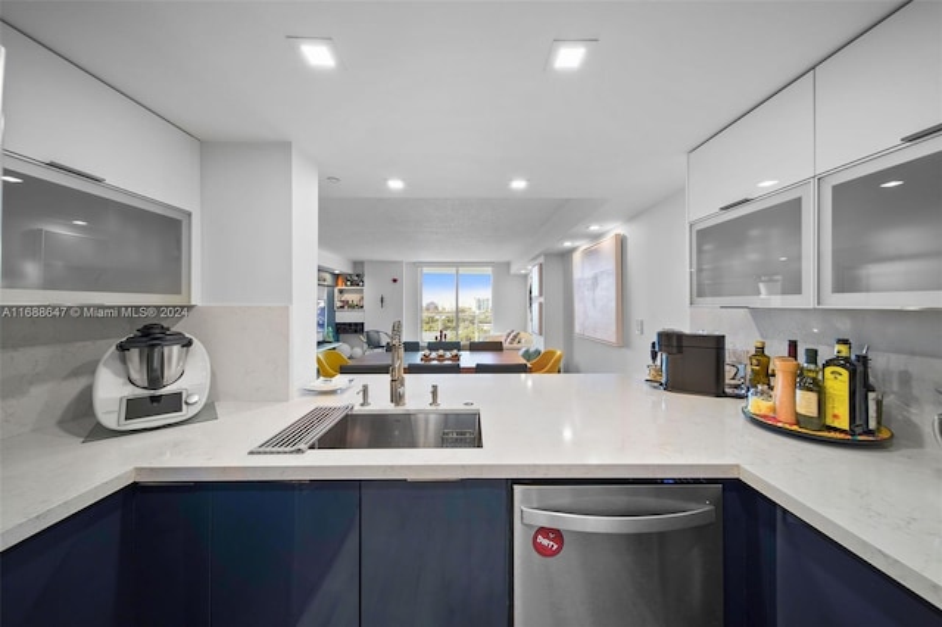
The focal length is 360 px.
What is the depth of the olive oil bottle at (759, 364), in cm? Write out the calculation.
Edge pixels: (758, 340), (759, 386)
True size ≈ 20.7 cm
Apparent size = √((759 − 758)² + (386 − 340)²) = 46 px
Depth = focal length × true size ÷ apparent size = 360 × 20.7 ÷ 46 = 162.0 cm
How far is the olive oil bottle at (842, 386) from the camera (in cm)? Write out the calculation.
Edge pixels: (841, 338), (845, 432)
True size ≈ 30.4 cm
Apparent size = √((845 − 841)² + (432 − 338)²) = 94 px
Depth = focal length × true size ÷ apparent size = 360 × 30.4 ÷ 94 = 116.4 cm
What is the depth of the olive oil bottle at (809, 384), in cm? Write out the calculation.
Edge pixels: (807, 348), (810, 430)
True size ≈ 27.7 cm
Apparent size = √((810 − 807)² + (430 − 348)²) = 82 px
Depth = focal length × true size ÷ apparent size = 360 × 27.7 ÷ 82 = 121.6 cm
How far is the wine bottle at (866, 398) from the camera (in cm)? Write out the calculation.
Edge pixels: (866, 353), (872, 434)
True size ≈ 25.9 cm
Apparent size = √((872 − 866)² + (434 − 353)²) = 81 px
Depth = focal length × true size ÷ apparent size = 360 × 25.9 ÷ 81 = 115.1 cm
